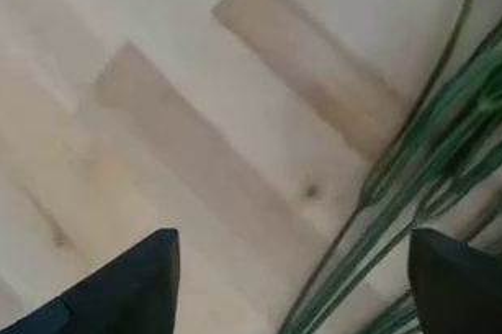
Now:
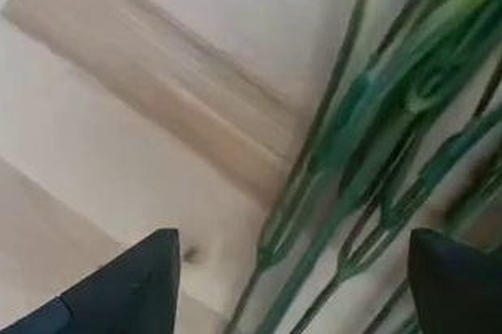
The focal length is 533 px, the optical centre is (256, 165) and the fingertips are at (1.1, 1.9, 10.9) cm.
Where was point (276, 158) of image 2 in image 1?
[385, 132]
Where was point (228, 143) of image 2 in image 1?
[353, 119]
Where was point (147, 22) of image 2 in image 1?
[308, 30]
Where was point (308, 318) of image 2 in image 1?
[387, 250]
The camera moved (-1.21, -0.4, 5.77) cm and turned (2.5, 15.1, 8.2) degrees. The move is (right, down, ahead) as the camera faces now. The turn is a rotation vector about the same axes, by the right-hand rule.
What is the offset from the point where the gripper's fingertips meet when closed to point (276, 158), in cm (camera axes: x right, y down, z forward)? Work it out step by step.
Match in image 1: (385, 132)
Lens distortion: small
With the camera's turn undone = (385, 132) rotated by (-2.5, -15.1, -8.2) degrees = (238, 148)
Shift in x = 238 − 276 = -38 px
Pixels from centre = 238 − 256 = -18 px
Depth = (focal length × move right − pixels from centre × move ahead) ÷ shift = (533 × (-1.21) − (-18) × 5.77) ÷ (-38) = (-644.93 − (-103.86)) ÷ (-38) = -541.07 ÷ (-38) = 14.2 cm
Right of the camera = (x − centre x) × depth ÷ focal length = (276 − 256) × 14.2 ÷ 533 = 0.5 cm
Down from the camera = (y − centre y) × depth ÷ focal length = (158 − 165) × 14.2 ÷ 533 = -0.2 cm
From the fingertips = (right, down, depth) − fingertips = (0.5, -0.2, 14.2) − (1.1, 1.9, 10.9) = (-0.6, -2.1, 3.3) cm
Is that point where the fingertips would close? no
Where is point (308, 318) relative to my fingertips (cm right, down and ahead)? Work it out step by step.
Match in image 1: (387, 250)
Lens distortion: small
With the camera's turn undone = (387, 250) rotated by (-2.5, -15.1, -8.2) degrees = (257, 262)
Shift in y = 262 − 318 = -56 px
Pixels from centre = 262 − 165 = 97 px
Depth = (focal length × move down − pixels from centre × move ahead) ÷ shift = (533 × (-0.4) − 97 × 5.77) ÷ (-56) = (-213.2 − 559.69) ÷ (-56) = -772.89 ÷ (-56) = 13.8 cm
Right of the camera = (x − centre x) × depth ÷ focal length = (308 − 256) × 13.8 ÷ 533 = 1.3 cm
Down from the camera = (y − centre y) × depth ÷ focal length = (318 − 165) × 13.8 ÷ 533 = 4.0 cm
From the fingertips = (right, down, depth) − fingertips = (1.3, 4.0, 13.8) − (1.1, 1.9, 10.9) = (0.2, 2.1, 2.9) cm
Is that point where the fingertips would close? no
